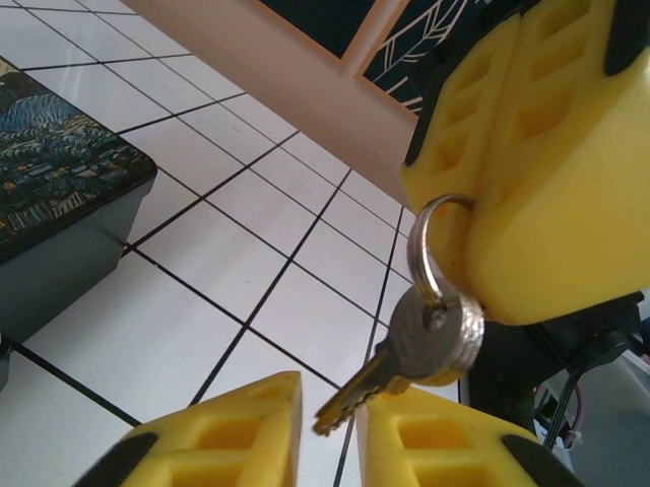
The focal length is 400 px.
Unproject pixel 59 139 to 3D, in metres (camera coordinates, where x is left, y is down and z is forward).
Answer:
(0.133, -0.054, 0.201)

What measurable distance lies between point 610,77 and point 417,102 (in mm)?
613

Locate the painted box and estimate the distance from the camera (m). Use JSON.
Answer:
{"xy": [61, 194], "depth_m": 0.178}

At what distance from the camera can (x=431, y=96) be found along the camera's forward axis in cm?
10.1

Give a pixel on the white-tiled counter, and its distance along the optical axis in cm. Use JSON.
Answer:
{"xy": [204, 305], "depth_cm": 28.7}

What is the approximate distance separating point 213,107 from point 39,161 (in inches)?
14.43

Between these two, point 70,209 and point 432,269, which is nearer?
point 432,269

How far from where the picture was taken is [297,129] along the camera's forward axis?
0.620 m

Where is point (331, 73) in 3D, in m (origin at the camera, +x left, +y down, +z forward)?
(-0.014, -0.274, 0.637)

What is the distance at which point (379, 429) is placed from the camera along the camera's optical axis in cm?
6.6

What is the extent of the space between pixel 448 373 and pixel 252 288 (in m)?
0.280

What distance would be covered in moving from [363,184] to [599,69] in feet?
1.826

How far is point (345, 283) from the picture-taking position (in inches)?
15.81

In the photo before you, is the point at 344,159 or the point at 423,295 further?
the point at 344,159

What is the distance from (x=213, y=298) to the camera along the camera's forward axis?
0.296 metres

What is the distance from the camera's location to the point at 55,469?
0.584 ft

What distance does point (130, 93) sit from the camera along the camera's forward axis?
436 millimetres

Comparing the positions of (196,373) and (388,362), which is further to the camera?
(196,373)

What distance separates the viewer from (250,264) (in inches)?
13.58

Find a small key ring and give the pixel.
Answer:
(418, 249)
